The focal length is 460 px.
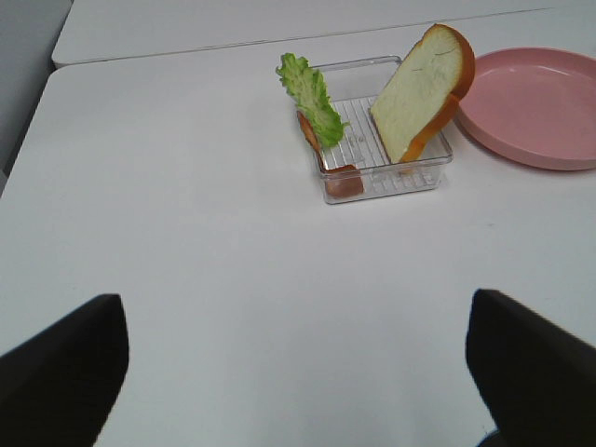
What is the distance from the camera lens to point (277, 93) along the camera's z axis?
614mm

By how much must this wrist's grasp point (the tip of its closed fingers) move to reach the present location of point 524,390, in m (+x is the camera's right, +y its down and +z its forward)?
(0.047, 0.007, -0.025)

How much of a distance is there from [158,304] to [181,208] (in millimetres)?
114

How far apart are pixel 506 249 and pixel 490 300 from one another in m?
0.35

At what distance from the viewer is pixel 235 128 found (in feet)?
1.87

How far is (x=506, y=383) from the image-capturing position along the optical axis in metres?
0.10

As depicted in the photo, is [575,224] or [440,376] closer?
[440,376]

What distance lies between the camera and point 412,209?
1.535 ft

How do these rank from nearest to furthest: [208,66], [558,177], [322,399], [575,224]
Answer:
[322,399] < [575,224] < [558,177] < [208,66]

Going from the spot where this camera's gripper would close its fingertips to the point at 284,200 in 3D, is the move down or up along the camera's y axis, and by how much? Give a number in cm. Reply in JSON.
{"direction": "up", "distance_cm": 3.4}

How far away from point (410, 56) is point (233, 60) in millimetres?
275

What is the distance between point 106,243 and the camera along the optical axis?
46.1 cm

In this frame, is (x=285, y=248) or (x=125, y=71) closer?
(x=285, y=248)

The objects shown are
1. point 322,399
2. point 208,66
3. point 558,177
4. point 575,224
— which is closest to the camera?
point 322,399

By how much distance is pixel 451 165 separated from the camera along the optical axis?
50.6 centimetres

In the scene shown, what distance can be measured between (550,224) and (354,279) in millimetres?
200

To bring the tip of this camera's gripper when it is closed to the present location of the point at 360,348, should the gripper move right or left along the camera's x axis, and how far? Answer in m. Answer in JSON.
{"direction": "right", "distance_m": 0.053}

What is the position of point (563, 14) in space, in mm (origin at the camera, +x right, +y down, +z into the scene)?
(406, -286, 703)

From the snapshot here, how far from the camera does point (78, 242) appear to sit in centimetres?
46.3

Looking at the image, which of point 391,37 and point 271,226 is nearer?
point 271,226

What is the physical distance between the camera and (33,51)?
2.258ft

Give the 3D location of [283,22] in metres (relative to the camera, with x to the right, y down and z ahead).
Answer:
(-0.020, -0.288, 0.738)

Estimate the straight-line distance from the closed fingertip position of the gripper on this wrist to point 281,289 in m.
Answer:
0.30

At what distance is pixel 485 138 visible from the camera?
50.5 centimetres

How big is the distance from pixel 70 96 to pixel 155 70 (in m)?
0.12

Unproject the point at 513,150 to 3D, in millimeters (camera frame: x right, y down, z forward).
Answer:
(227, -55, 484)

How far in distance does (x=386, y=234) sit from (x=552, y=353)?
0.36 meters
